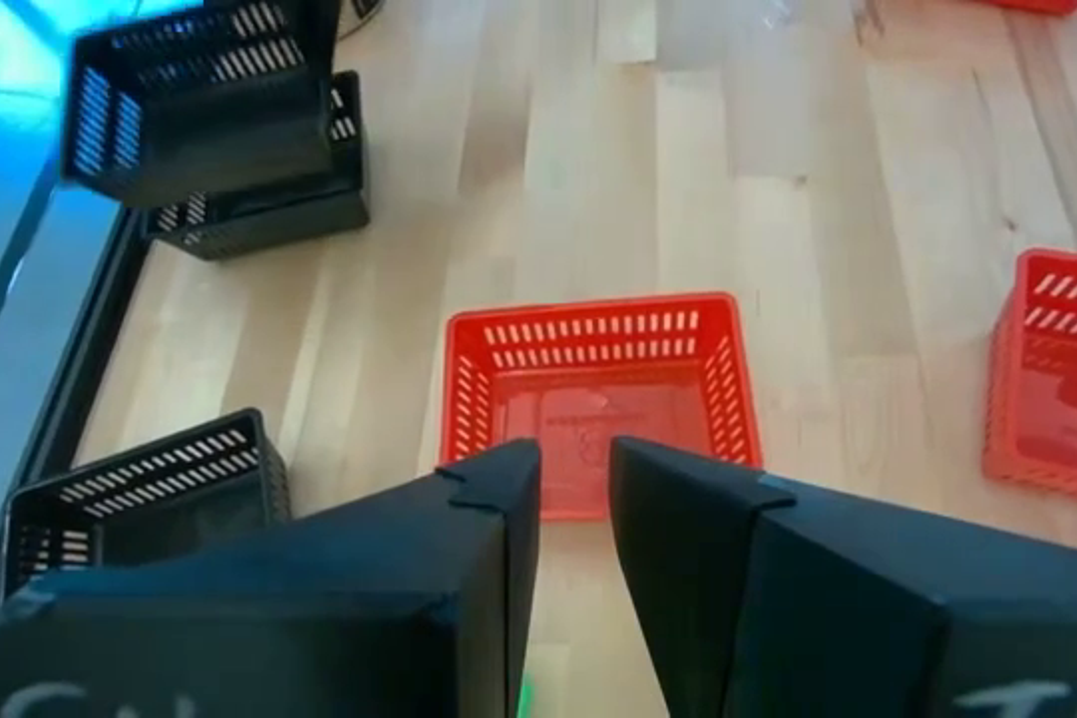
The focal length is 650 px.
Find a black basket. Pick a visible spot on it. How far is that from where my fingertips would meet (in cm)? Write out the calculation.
Where the fingertips would meet: at (572, 478), depth ≈ 11.0 cm
Black basket: at (184, 491), depth ≈ 39.2 cm
Forward = object depth − fingertip depth = 39.2 − 11.0 = 28.2 cm
Right of the fingertips ≈ -21.0 cm
Down from the fingertips ≈ 5.8 cm
Distance = √(forward² + right² + down²) = √(28.2² + (-21.0)² + 5.8²) = 35.6 cm
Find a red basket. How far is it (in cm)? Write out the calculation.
Position in the image: (571, 375)
Edges: (589, 304), (605, 514)
Apparent span = √((605 − 589)² + (514 − 304)²) = 211 px
Real span ≈ 11.4 cm
Distance from the camera = focal length × real span ÷ apparent span = 650 × 11.4 ÷ 211 = 35.1 cm
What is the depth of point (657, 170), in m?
0.440
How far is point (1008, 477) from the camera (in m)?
0.314
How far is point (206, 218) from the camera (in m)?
0.469
